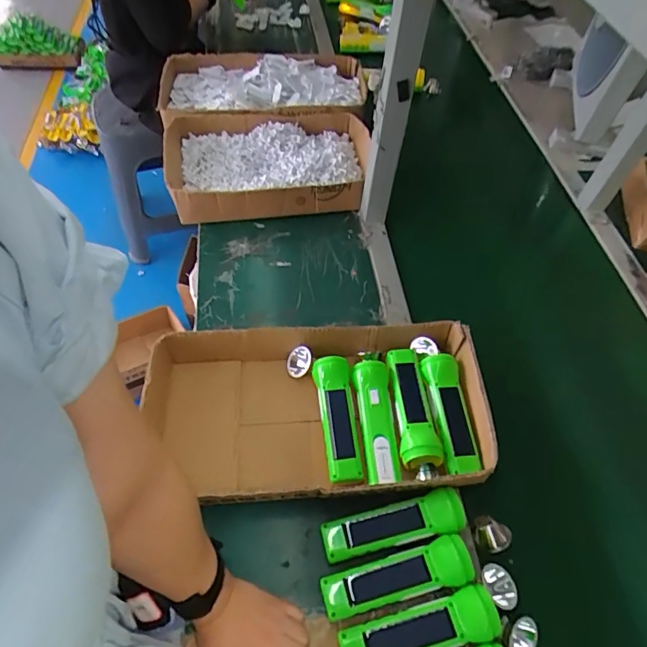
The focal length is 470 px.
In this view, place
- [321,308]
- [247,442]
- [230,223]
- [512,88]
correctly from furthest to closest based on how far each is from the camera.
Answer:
1. [512,88]
2. [230,223]
3. [321,308]
4. [247,442]

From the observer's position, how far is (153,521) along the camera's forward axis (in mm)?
359

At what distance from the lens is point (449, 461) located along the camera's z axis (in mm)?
574

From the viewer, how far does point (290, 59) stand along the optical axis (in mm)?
1019

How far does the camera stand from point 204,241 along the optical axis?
2.705 ft

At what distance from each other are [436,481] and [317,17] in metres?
1.282

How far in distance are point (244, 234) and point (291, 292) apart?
153 millimetres

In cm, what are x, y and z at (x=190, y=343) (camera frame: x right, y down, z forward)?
(-18.1, 2.7, 63.4)

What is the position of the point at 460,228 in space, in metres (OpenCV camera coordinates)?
(0.355, -0.245, 1.209)

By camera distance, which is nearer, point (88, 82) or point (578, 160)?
point (578, 160)

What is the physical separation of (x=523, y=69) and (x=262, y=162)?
832 mm

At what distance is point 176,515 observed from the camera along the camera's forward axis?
1.245 feet

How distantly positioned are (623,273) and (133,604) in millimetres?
929

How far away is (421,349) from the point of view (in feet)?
2.201

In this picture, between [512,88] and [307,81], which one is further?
[512,88]

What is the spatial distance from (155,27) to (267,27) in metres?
0.287

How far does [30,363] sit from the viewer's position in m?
0.195

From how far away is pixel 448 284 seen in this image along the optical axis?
1.364 metres

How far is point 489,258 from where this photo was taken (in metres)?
1.242

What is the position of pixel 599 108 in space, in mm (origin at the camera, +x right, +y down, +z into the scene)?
(546, -425, 923)

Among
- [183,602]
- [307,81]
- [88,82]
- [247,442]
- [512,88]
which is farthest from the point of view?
[88,82]

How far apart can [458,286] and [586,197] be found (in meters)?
0.482

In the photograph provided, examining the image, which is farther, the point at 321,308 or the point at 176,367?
the point at 321,308
